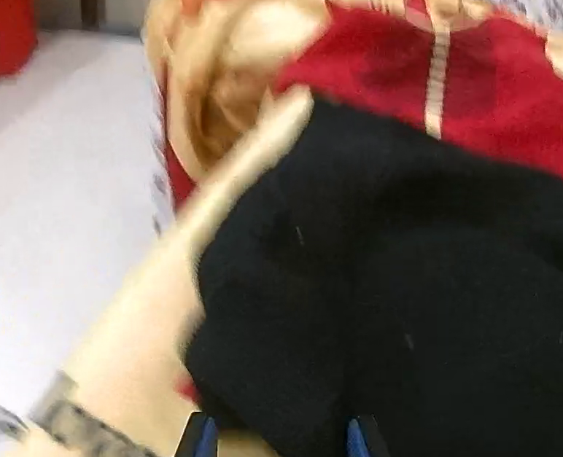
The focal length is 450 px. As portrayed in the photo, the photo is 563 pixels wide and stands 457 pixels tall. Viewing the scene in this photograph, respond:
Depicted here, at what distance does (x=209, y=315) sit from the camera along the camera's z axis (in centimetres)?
15.7

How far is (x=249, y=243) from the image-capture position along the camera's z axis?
179 mm

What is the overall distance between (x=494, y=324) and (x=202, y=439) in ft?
0.45

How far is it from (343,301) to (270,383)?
1.98 inches

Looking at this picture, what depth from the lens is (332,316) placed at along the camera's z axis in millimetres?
161

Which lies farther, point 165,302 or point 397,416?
point 165,302

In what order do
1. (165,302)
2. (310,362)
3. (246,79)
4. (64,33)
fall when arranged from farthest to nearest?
(64,33) → (246,79) → (165,302) → (310,362)

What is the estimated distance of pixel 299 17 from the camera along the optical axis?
0.41 m

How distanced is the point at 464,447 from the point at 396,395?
0.03 m

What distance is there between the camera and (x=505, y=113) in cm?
31.0

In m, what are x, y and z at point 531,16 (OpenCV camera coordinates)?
(0.476, -0.444, 0.718)

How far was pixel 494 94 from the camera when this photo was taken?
314 millimetres

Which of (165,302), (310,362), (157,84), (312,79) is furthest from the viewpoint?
(157,84)

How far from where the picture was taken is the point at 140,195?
94.5cm

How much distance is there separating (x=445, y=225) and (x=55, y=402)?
0.612 ft

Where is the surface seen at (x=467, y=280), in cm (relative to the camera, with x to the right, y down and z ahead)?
(8.2, 2.1, 18.7)

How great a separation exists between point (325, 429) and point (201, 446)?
0.04 m

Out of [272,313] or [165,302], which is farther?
[165,302]

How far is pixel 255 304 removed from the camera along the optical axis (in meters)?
0.16

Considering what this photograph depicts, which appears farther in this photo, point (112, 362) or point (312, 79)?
point (312, 79)

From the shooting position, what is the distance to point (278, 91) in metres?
0.33

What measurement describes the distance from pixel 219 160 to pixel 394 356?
0.36 meters

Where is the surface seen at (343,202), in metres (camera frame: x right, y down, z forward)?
(0.027, -0.012, 0.198)
